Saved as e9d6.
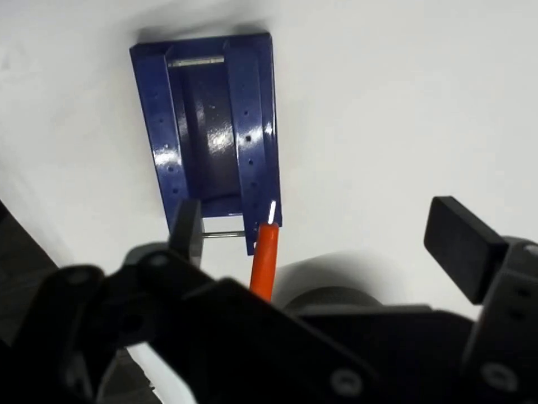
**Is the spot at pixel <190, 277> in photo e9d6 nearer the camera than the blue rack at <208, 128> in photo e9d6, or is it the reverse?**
The spot at pixel <190, 277> in photo e9d6 is the nearer one.

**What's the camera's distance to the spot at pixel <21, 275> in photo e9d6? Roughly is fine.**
That's 1669mm.

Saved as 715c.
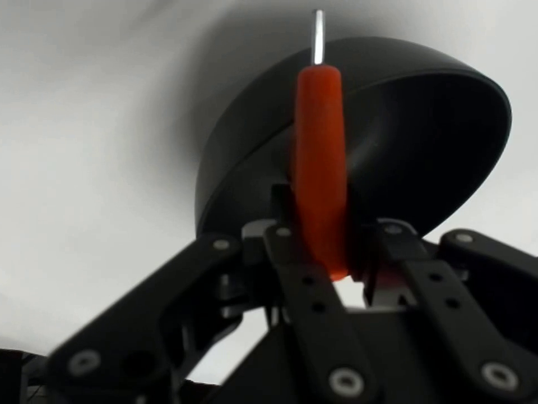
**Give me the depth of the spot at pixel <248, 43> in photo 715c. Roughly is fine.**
Estimated at 217mm.

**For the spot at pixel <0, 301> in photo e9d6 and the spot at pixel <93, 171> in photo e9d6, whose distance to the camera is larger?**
The spot at pixel <0, 301> in photo e9d6 is deeper.

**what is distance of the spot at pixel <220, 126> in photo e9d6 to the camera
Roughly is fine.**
Its depth is about 402mm.

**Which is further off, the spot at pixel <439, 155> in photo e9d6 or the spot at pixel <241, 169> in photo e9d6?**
The spot at pixel <439, 155> in photo e9d6.

